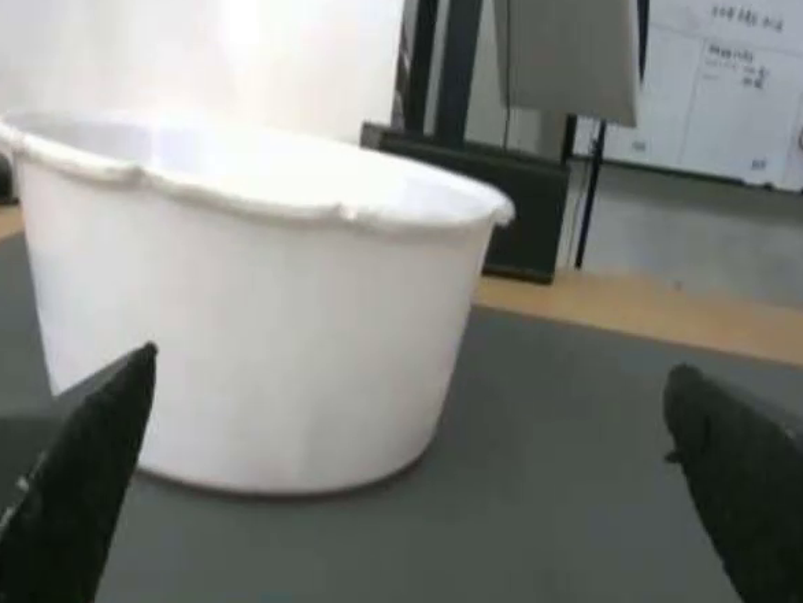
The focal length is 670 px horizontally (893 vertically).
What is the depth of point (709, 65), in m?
2.762
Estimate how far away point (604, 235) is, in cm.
307.7
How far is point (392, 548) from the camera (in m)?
0.268
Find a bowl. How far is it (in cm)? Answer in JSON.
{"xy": [254, 315], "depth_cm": 24.2}
